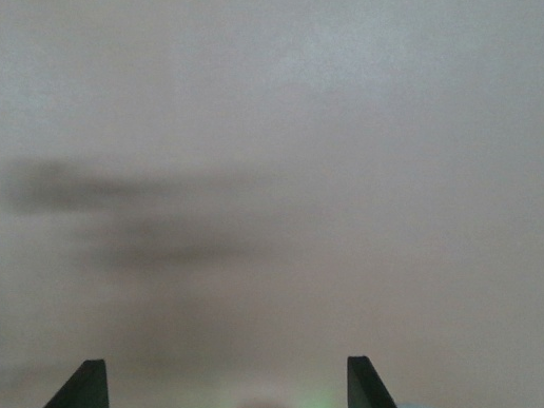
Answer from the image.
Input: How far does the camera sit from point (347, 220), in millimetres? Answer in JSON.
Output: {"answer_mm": 645}
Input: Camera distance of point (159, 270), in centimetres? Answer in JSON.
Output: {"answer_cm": 66.4}
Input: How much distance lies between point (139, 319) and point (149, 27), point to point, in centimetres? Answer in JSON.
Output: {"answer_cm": 46.5}
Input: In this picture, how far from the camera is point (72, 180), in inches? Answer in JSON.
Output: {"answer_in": 24.7}
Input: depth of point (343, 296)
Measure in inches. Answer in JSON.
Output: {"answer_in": 26.6}
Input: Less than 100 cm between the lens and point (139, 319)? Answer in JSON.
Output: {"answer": true}
